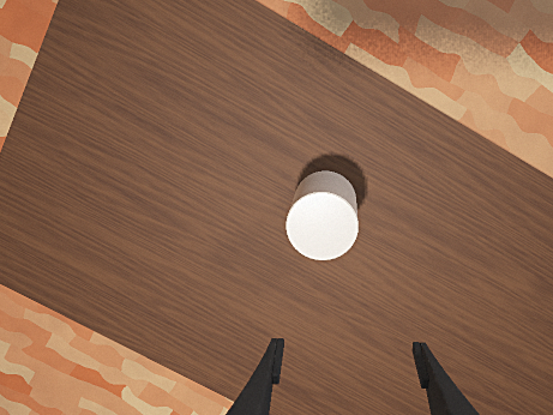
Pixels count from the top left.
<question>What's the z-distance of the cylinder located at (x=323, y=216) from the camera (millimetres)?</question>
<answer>420</answer>
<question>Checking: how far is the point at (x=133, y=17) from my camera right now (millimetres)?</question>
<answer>469</answer>
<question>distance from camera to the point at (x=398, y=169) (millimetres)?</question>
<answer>478</answer>
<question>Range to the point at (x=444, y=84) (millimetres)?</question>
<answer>453</answer>
